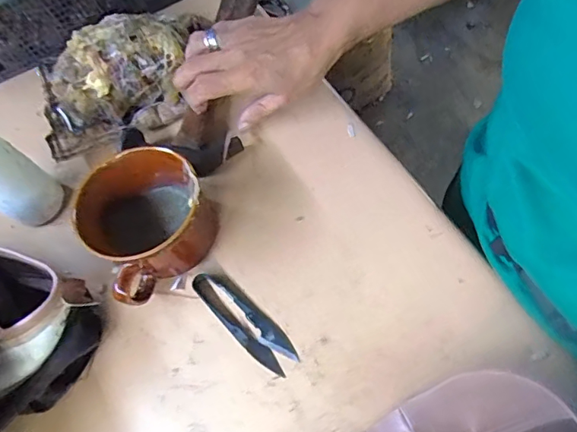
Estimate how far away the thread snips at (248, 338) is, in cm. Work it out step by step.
Opposite edges: (192, 282), (285, 375)
Physical span ≈ 9.8 cm
Apparent span = √((285 - 192)² + (375 - 282)²) = 132 px
Focal length ≈ 480 px
Distance from the camera = focal length × physical span / apparent span = 480 × 9.8 / 132 = 35.6 cm
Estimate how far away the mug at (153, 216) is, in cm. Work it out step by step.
Opposite edges: (109, 159), (183, 274)
Physical span ≈ 10.3 cm
Apparent span = √((183 - 109)² + (274 - 159)²) = 137 px
Distance from the camera = focal length × physical span / apparent span = 480 × 10.3 / 137 = 36.1 cm
